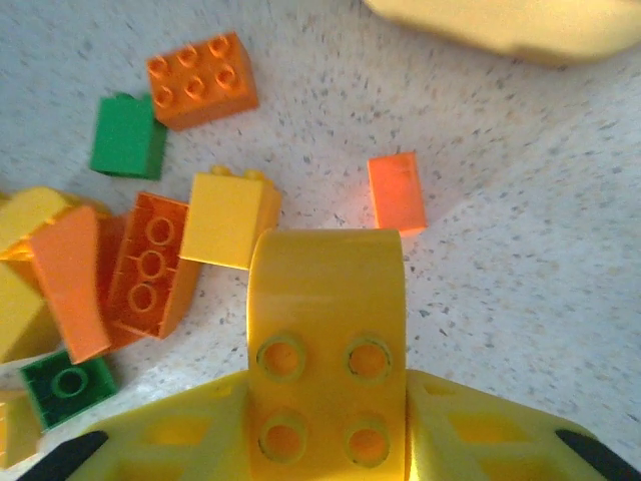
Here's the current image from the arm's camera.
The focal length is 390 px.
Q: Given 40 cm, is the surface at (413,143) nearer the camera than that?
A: yes
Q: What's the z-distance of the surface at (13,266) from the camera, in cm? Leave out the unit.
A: 18.4
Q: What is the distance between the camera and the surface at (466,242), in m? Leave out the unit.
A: 0.181
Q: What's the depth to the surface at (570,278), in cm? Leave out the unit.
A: 17.4
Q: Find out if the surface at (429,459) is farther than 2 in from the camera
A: yes
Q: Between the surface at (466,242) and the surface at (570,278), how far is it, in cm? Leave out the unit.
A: 4.8
